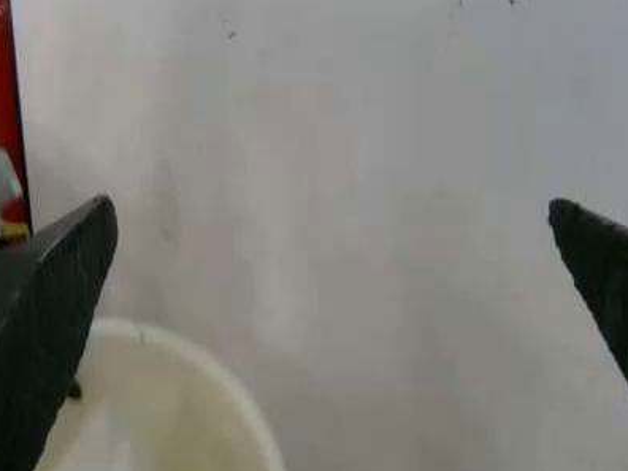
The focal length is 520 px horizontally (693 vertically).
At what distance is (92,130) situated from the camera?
745 millimetres

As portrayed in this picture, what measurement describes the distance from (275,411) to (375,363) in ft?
0.529

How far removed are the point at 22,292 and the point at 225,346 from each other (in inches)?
22.70

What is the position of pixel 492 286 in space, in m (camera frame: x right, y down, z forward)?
(0.138, 0.029, 0.415)

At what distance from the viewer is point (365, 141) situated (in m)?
0.459

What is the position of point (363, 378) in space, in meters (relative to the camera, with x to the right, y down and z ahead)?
(0.047, 0.105, 0.516)

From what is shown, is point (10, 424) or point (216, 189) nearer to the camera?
point (10, 424)

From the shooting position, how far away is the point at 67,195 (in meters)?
0.830

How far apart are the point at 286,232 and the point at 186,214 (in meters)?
0.168

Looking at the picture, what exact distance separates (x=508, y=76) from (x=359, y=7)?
132 millimetres

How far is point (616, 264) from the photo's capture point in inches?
4.13

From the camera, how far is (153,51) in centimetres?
61.9

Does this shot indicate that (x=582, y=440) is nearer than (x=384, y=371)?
Yes

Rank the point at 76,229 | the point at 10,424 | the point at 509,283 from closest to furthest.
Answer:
the point at 10,424 < the point at 76,229 < the point at 509,283

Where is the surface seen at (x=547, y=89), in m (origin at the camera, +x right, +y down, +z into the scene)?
(0.160, -0.075, 0.362)

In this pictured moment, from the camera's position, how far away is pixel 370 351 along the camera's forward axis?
0.503m

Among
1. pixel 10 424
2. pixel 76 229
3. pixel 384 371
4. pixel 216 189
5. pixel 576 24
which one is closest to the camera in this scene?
pixel 10 424

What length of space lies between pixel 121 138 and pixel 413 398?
0.471m

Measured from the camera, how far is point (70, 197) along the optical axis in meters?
0.827

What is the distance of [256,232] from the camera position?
56.9cm

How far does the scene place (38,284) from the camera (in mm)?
84

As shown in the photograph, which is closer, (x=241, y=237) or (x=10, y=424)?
(x=10, y=424)

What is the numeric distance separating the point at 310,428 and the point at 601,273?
499 mm
